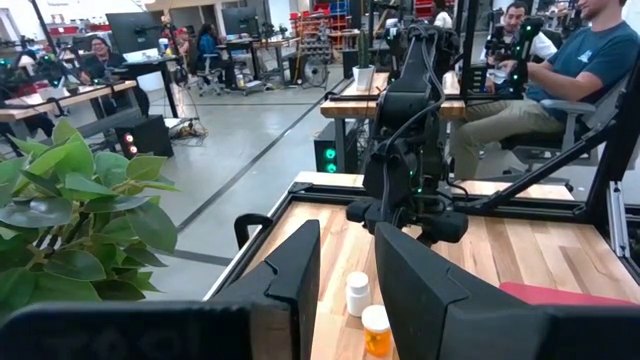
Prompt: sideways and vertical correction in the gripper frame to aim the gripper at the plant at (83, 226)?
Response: 16 cm left, 4 cm down

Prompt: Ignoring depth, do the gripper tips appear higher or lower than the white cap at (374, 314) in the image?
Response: Higher

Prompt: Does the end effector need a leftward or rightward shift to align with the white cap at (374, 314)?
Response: Right

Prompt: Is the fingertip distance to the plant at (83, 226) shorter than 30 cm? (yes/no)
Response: Yes

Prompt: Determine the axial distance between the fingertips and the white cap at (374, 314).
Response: 29 cm

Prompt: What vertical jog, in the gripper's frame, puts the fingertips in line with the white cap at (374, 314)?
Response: 29 cm down

